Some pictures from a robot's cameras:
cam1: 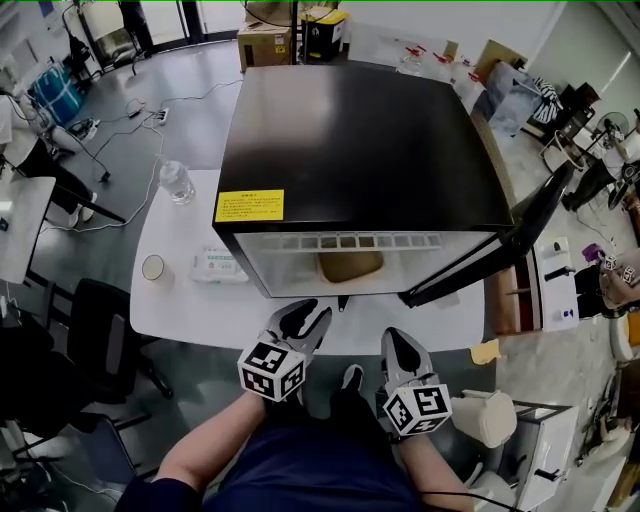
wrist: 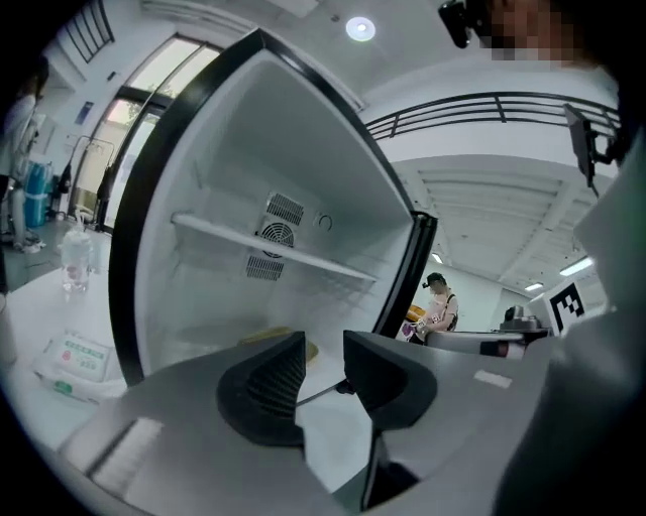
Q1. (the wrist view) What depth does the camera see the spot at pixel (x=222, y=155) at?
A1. I'd estimate 19.2 centimeters.

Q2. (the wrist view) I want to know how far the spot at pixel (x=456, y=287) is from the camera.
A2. Roughly 418.8 centimeters.

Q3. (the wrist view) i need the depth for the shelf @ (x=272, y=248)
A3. That's 15.8 centimeters.

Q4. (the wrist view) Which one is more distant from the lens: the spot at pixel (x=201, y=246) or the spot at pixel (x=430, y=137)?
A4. The spot at pixel (x=430, y=137), it's more distant.

